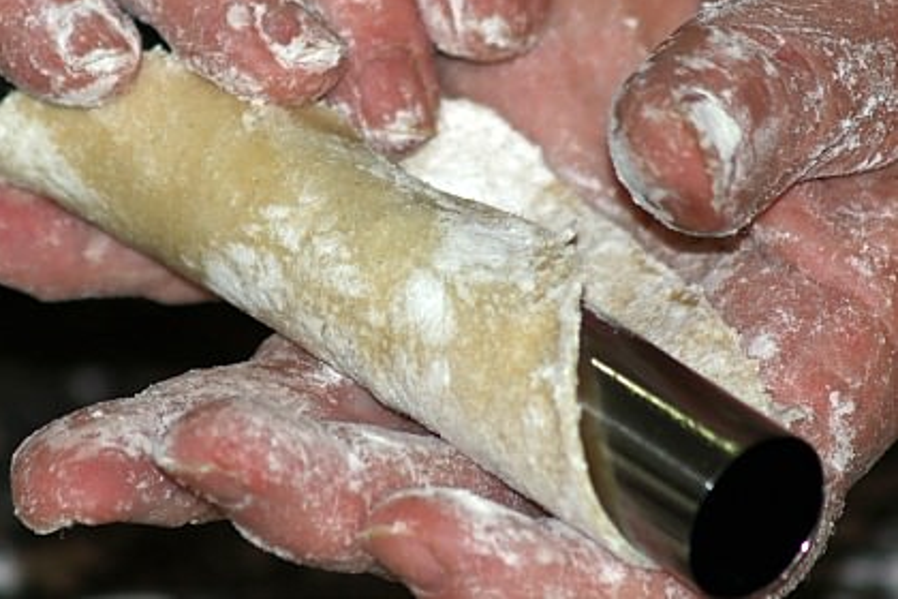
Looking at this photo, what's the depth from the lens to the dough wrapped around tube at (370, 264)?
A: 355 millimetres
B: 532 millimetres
A

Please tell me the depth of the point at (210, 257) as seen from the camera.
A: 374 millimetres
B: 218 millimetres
A

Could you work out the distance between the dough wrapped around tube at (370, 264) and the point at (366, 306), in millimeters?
6 millimetres

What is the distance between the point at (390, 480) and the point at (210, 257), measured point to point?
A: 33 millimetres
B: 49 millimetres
B

